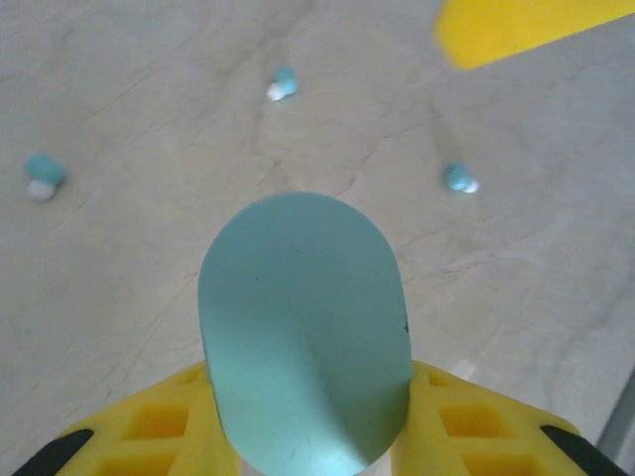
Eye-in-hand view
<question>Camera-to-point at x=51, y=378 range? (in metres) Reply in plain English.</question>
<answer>I'd estimate 0.20 m.</answer>
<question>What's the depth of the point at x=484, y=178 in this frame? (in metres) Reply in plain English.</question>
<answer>Close to 0.31 m.</answer>
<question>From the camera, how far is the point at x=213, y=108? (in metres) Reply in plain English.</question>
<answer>It's 0.28 m away.</answer>
